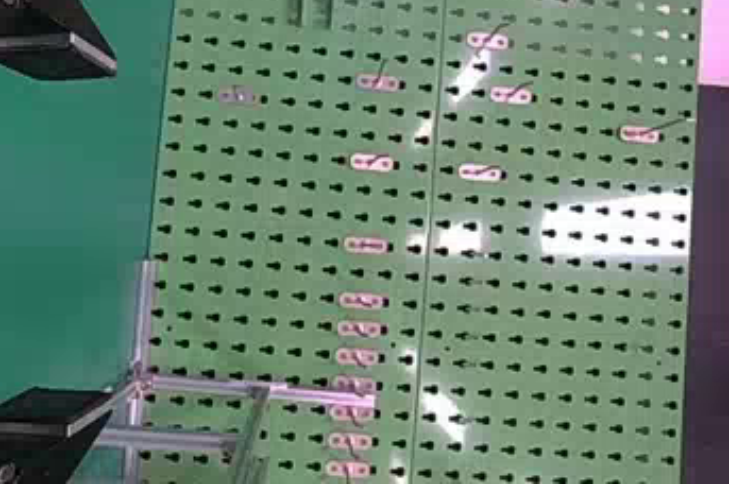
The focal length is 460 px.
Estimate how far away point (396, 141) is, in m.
0.85
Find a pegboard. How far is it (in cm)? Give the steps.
Pixel: (421, 230)
Endpoints: (154, 229), (687, 229)
Apparent size = 687 - 154 = 533 px
Physical size ~ 98.1 cm
Distance = focal length * physical size / apparent size = 460 * 98.1 / 533 = 84.7 cm
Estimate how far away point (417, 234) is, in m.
0.82
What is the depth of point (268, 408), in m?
0.80
